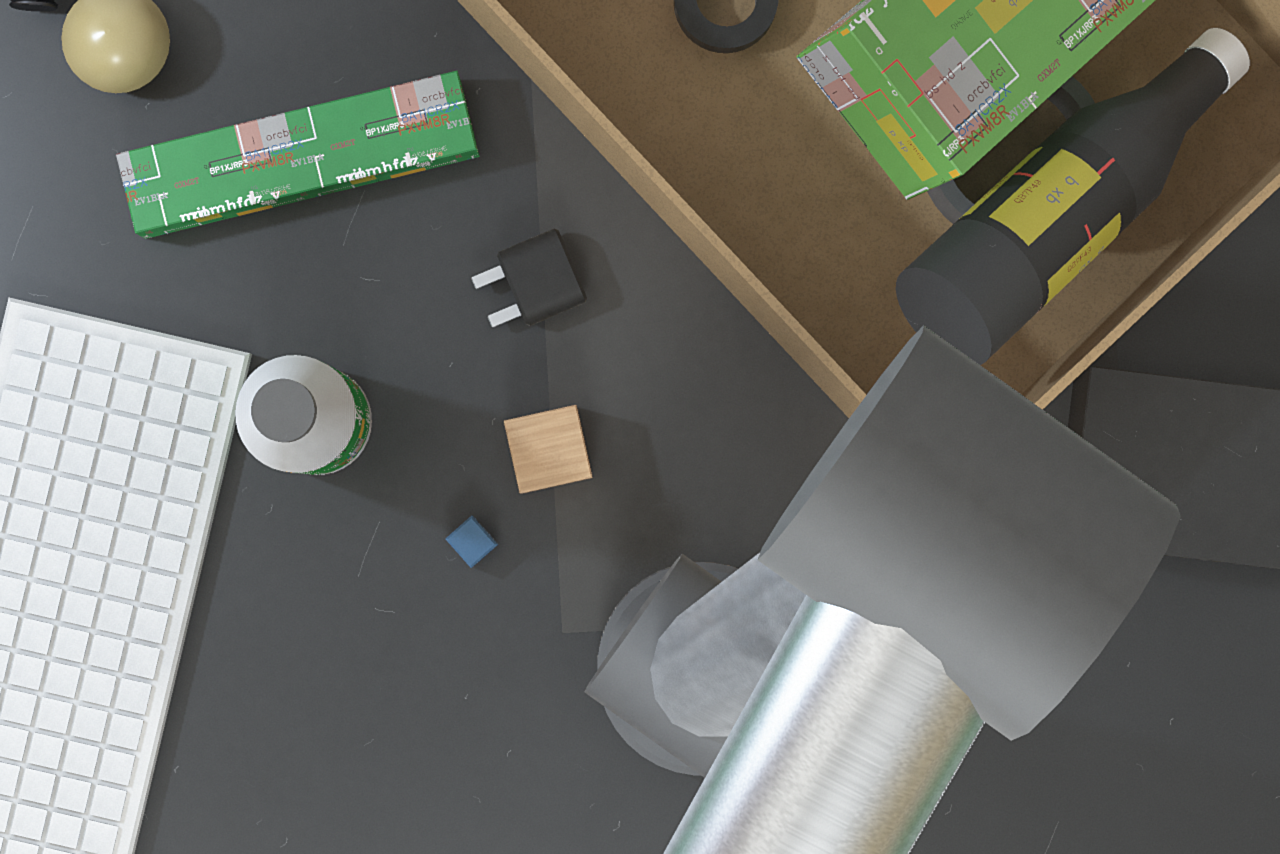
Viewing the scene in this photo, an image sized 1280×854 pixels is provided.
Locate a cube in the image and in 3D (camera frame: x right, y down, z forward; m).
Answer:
(548, 449), at (-0.047, 0.012, 1.572)

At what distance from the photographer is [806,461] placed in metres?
1.612

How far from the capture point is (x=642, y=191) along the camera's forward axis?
1586mm

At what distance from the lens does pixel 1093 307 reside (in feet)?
5.292

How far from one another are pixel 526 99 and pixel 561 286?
0.106m

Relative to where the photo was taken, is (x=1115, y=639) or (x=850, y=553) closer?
(x=850, y=553)

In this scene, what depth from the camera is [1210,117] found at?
1.616 metres

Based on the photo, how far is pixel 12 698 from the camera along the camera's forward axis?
1587 mm

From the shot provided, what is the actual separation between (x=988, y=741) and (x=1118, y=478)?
755 millimetres

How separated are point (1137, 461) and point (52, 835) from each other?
1.954 ft

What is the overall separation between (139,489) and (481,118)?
266 millimetres

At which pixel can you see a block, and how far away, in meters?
(471, 541), 1.590 meters

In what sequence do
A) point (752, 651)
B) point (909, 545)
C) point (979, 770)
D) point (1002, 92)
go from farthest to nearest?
point (979, 770) > point (1002, 92) > point (752, 651) > point (909, 545)

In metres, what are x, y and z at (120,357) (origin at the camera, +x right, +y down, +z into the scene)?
(-0.273, -0.036, 1.596)

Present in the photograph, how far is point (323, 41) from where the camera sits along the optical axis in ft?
5.299

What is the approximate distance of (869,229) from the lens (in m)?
1.613

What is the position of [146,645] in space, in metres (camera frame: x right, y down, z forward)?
(-0.259, 0.114, 1.592)

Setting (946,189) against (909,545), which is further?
(946,189)

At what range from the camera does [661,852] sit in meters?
1.606
